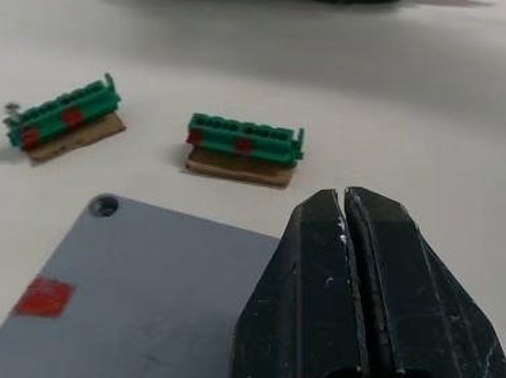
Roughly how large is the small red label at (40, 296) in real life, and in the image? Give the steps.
Actual size ≈ 1.1 cm
Edges: (22, 295), (68, 299)
Size in pixels = √((68 − 22)² + (299 − 295)²) = 46 px
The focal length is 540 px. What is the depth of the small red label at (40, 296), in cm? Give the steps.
Depth = focal length × actual size ÷ size in pixels = 540 × 1.1 ÷ 46 = 12.9 cm
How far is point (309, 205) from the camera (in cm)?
8.5
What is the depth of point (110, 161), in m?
0.22
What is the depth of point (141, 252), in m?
0.13
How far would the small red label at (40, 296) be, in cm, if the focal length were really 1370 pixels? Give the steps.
Depth = focal length × actual size ÷ size in pixels = 1370 × 1.1 ÷ 46 = 32.8 cm
